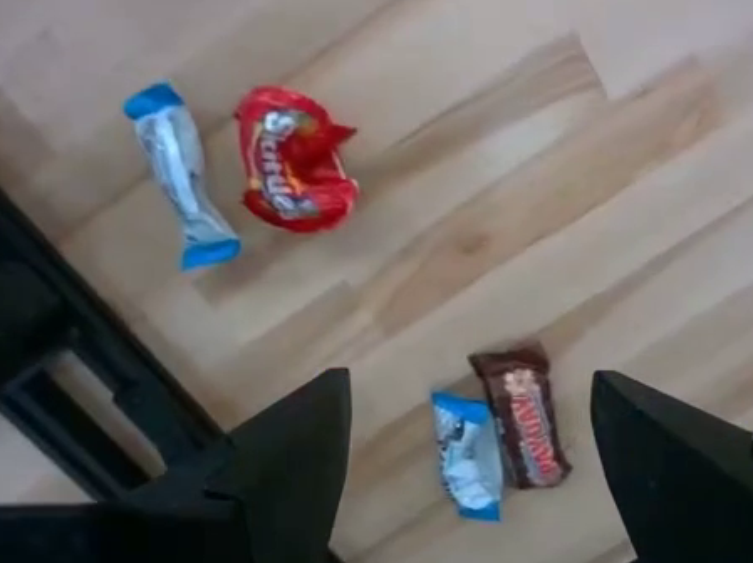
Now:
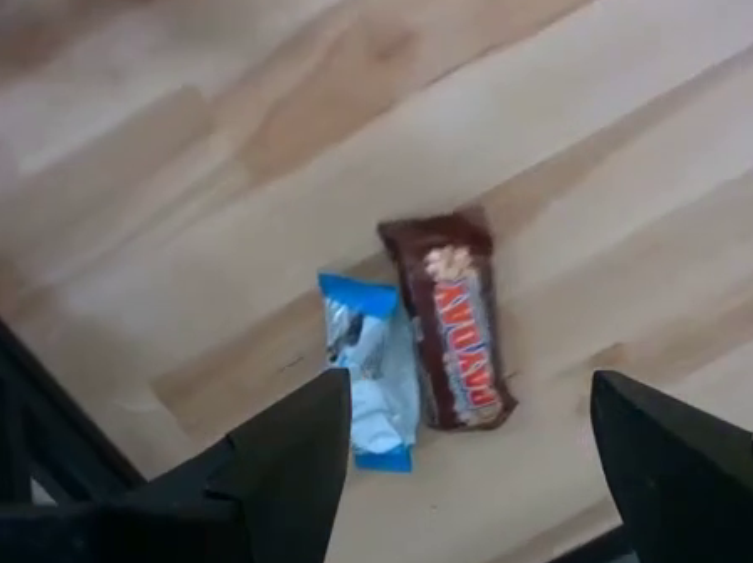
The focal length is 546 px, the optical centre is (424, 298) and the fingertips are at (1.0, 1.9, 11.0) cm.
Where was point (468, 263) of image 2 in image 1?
[532, 381]
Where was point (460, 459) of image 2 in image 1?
[534, 509]
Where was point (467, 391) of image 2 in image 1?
[537, 465]
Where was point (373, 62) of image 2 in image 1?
[461, 255]
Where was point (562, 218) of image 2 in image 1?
[597, 340]
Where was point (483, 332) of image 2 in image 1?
[546, 425]
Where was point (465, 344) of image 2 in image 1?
[534, 434]
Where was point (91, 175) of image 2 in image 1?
[282, 341]
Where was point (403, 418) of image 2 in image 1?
[492, 483]
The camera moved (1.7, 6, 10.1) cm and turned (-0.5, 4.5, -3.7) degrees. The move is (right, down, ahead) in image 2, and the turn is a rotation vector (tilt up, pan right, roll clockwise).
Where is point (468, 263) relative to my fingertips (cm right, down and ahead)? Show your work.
In image 1: (532, 381)
Lens distortion: small
With the camera's turn undone = (532, 381) rotated by (0.5, -4.5, 3.7) degrees = (483, 381)
Parallax in y = 381 - 263 = 118 px
Pixels from centre = 381 - 298 = 83 px
Depth = (focal length * move down - pixels from centre * move ahead) / parallax = (546 * 6 - 83 * 10.1) / 118 = (3276 - 838.3) / 118 = 2437.7 / 118 = 20.7 cm
Right of the camera = (x - centre x) * depth / focal length = (468 - 424) * 20.7 / 546 = 1.7 cm
Down from the camera = (y - centre y) * depth / focal length = (263 - 298) * 20.7 / 546 = -1.3 cm
Offset = (right, down, depth) - fingertips = (1.7, -1.3, 20.7) - (1.0, 1.9, 11.0) = (0.7, -3.2, 9.7) cm
Between the fingers? no
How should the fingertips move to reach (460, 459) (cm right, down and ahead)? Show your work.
In image 1: (534, 509)
Lens distortion: small
With the camera's turn undone = (534, 509) rotated by (0.5, -4.5, 3.7) degrees = (476, 506)
Parallax in y = 506 - 459 = 47 px
Pixels from centre = 506 - 298 = 208 px
Depth = (focal length * move down - pixels from centre * move ahead) / parallax = (546 * 6 - 208 * 10.1) / 47 = (3276 - 2100.8) / 47 = 1175.2 / 47 = 25.0 cm
Right of the camera = (x - centre x) * depth / focal length = (460 - 424) * 25.0 / 546 = 1.6 cm
Down from the camera = (y - centre y) * depth / focal length = (459 - 298) * 25.0 / 546 = 7.4 cm
Offset = (right, down, depth) - fingertips = (1.6, 7.4, 25.0) - (1.0, 1.9, 11.0) = (0.6, 5.5, 14.0) cm
Between the fingers? no
